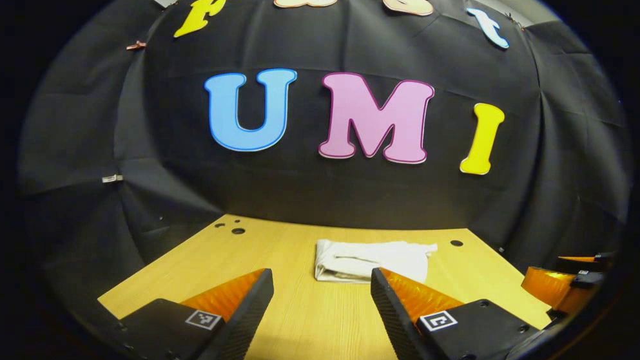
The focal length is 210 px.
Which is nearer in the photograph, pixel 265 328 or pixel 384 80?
pixel 265 328

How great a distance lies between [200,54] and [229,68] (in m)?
0.168

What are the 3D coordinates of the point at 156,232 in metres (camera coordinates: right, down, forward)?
(-0.751, 0.270, 0.695)

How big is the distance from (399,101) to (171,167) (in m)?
0.939

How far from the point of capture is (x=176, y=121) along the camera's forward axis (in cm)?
64.6

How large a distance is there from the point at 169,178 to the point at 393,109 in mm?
937

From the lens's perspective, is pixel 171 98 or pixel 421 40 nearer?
pixel 421 40

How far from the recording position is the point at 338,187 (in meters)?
0.708

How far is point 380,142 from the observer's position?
0.619 m

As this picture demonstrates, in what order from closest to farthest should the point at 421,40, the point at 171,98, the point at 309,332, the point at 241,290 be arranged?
1. the point at 241,290
2. the point at 309,332
3. the point at 421,40
4. the point at 171,98

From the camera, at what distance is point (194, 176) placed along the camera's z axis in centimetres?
75.2

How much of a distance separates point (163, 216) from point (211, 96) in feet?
2.063

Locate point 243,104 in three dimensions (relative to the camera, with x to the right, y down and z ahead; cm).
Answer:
(-25.4, -28.2, 60.7)

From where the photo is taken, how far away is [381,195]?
702 millimetres

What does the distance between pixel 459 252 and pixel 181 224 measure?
116.3 cm

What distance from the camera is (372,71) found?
534 mm

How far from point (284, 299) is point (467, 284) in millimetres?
506

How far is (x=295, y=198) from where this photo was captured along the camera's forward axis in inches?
29.40

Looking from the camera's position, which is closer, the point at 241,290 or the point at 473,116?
the point at 241,290

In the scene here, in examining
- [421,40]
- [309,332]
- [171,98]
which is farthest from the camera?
[171,98]

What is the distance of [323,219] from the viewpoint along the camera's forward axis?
0.773m

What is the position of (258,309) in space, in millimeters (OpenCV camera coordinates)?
(-38, 91, 100)

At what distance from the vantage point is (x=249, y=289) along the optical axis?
106 millimetres
